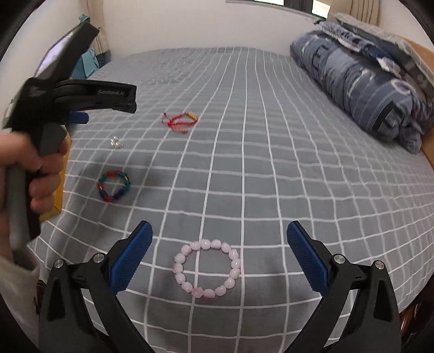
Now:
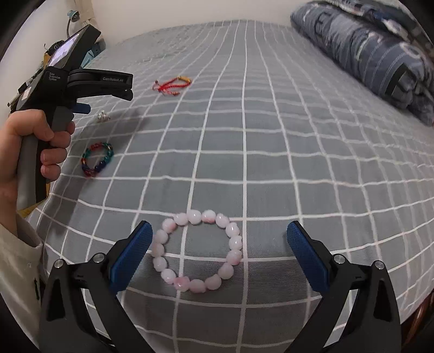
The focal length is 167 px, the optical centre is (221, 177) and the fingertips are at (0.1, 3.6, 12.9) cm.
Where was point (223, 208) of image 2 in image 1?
[227, 238]
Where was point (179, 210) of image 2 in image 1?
[193, 238]
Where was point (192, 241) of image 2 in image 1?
[203, 262]
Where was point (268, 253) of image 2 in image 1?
[260, 271]
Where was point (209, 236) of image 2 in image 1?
[216, 258]
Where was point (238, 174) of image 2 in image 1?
[237, 212]
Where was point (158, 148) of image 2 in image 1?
[172, 185]
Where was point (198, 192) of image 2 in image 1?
[207, 225]
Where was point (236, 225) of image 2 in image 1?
[236, 251]
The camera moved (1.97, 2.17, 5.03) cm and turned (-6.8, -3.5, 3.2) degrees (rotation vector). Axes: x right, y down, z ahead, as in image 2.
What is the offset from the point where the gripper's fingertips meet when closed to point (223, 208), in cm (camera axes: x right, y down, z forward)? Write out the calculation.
Match in image 1: (227, 238)
Lens distortion: small
Without the rotation = (227, 238) rotated by (6.8, 3.5, -3.2) degrees = (240, 216)
Shift in x = 240 − 223 = 17 px
Pixels from centre = 240 − 221 = 19 px
Depth = (focal length × move right − pixels from centre × move ahead) / shift = (167 × 1.97 − 19 × 5.03) / 17 = (328.99 − 95.57) / 17 = 233.42 / 17 = 13.7 cm
Right of the camera = (x − centre x) × depth / focal length = (223 − 221) × 13.7 / 167 = 0.2 cm
Down from the camera = (y − centre y) × depth / focal length = (208 − 177) × 13.7 / 167 = 2.5 cm
From the fingertips = (right, down, depth) − fingertips = (0.2, 2.5, 13.7) − (0.1, 3.6, 12.9) = (0.1, -1.1, 0.8) cm
Is that point where the fingertips would close? maybe
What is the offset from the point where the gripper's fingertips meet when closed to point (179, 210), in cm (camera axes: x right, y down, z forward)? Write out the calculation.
Match in image 1: (193, 238)
Lens distortion: small
Without the rotation = (193, 238) rotated by (6.8, 3.5, -3.2) degrees = (207, 217)
Shift in x = 207 − 179 = 28 px
Pixels from centre = 207 − 221 = -14 px
Depth = (focal length × move right − pixels from centre × move ahead) / shift = (167 × 1.97 − (-14) × 5.03) / 28 = (328.99 − (-70.42)) / 28 = 399.41 / 28 = 14.3 cm
Right of the camera ≈ -3.8 cm
Down from the camera ≈ 2.9 cm
From the fingertips = (right, down, depth) − fingertips = (-3.8, 2.9, 14.3) − (0.1, 3.6, 12.9) = (-3.9, -0.7, 1.4) cm
Is that point where the fingertips would close? maybe
